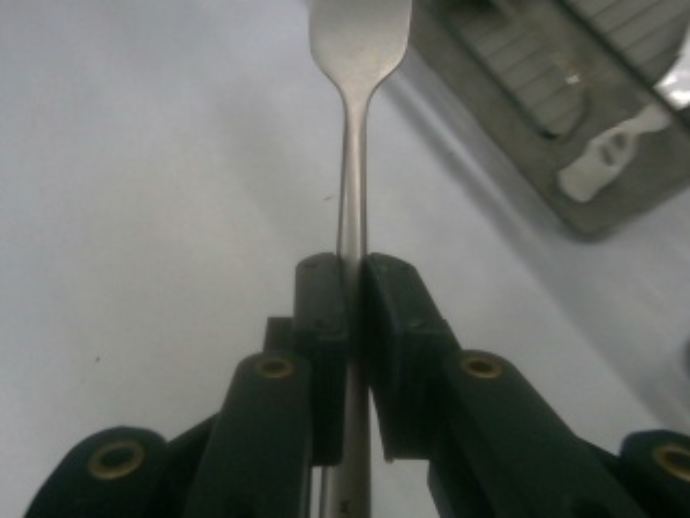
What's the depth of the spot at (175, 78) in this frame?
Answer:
Approximately 21.8 centimeters.
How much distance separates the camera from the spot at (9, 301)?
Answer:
Approximately 19.3 centimeters.
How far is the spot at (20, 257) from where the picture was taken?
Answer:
Approximately 19.8 centimeters.
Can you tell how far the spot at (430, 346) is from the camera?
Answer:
Approximately 7.3 centimeters.
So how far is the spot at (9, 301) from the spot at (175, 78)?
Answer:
Approximately 12.6 centimeters.
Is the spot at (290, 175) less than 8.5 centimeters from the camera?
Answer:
No.
